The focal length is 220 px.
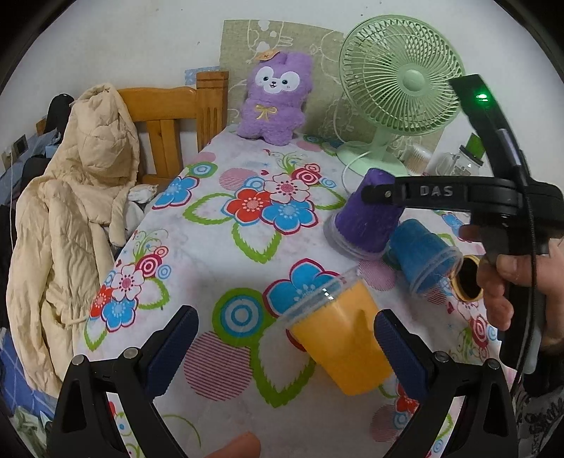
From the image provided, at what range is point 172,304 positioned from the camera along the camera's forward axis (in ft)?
0.585

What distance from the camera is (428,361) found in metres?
0.063

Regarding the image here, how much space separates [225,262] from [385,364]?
0.174 m

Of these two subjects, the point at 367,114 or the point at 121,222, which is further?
the point at 121,222

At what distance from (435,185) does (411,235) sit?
0.133 meters

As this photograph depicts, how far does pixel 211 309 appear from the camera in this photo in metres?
0.183

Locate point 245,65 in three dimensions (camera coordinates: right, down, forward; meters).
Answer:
(-0.091, -0.421, 0.370)

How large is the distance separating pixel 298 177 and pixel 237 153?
0.421 ft

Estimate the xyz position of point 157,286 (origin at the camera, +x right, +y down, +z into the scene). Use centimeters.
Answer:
(-12.5, 4.0, 18.5)

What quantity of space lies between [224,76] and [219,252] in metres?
0.410

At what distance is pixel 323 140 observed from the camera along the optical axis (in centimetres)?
48.4

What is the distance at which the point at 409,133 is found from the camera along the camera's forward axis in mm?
292

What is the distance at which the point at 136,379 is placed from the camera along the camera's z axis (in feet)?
0.167

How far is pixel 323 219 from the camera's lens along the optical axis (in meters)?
0.285

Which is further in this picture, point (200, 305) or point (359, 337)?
point (200, 305)

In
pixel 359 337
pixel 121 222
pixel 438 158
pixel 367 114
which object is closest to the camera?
pixel 359 337

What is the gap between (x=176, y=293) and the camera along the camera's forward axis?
186mm

